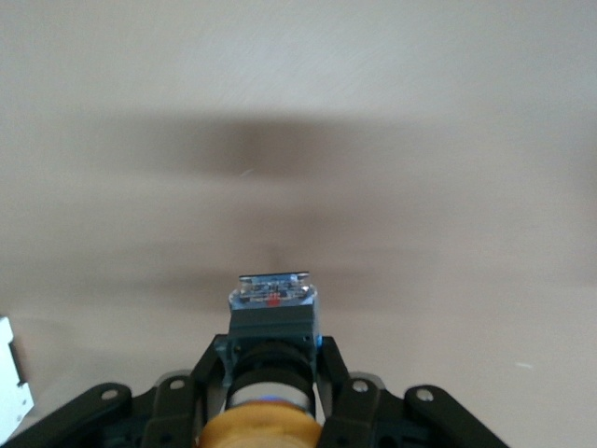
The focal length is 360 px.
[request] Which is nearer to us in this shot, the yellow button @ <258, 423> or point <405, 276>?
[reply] Going with the yellow button @ <258, 423>.
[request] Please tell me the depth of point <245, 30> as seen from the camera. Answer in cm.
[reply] The camera is 18.4cm from point <245, 30>.
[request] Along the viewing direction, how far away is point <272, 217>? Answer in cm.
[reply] 21.6cm or so.
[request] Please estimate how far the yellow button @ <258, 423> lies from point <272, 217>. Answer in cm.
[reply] Just about 13.5cm.
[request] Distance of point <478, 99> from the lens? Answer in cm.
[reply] Roughly 20.0cm from the viewpoint.
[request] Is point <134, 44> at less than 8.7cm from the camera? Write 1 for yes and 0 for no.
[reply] 0
